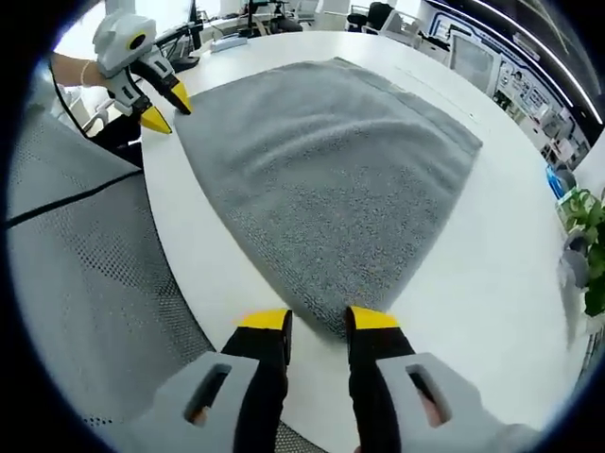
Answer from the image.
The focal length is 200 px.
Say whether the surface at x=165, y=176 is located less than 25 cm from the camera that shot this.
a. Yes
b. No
a
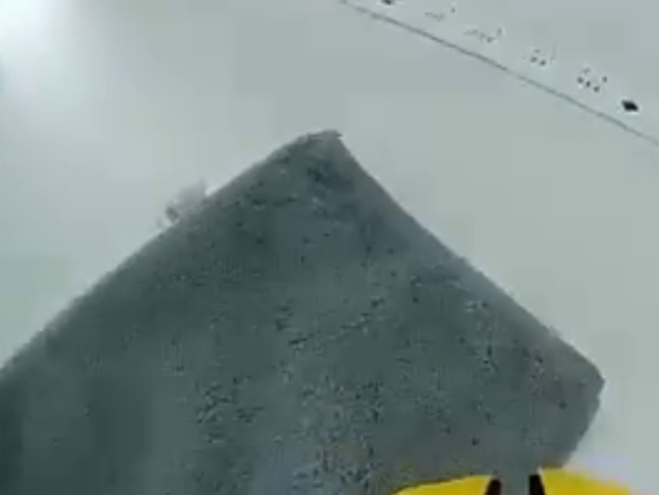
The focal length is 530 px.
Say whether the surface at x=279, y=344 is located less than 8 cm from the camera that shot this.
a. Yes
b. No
b
